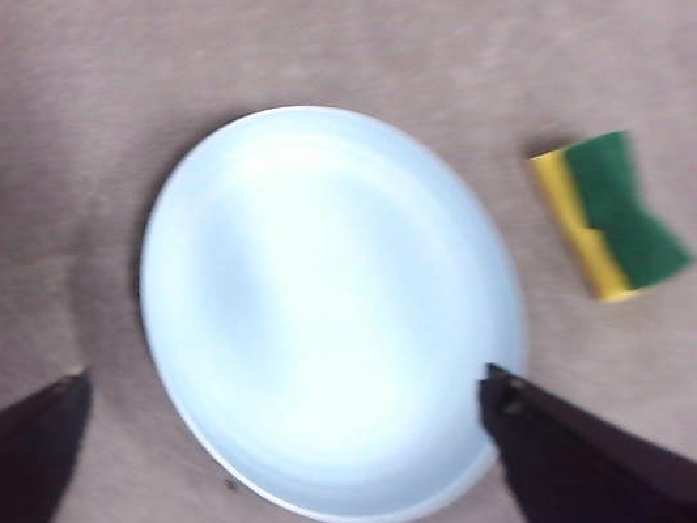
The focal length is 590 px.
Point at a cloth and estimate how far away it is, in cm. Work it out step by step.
Pixel: (613, 215)
Endpoints: (576, 143), (648, 286)
Size in pixels = sqrt((648 - 576)^2 + (286 - 143)^2) = 160 px
Physical size: about 9.8 cm
Depth = focal length * physical size / size in pixels = 590 * 9.8 / 160 = 36.1 cm
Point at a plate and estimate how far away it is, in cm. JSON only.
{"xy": [330, 313], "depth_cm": 30.5}
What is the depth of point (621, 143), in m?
0.376
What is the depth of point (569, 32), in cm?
46.8
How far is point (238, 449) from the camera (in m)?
0.253
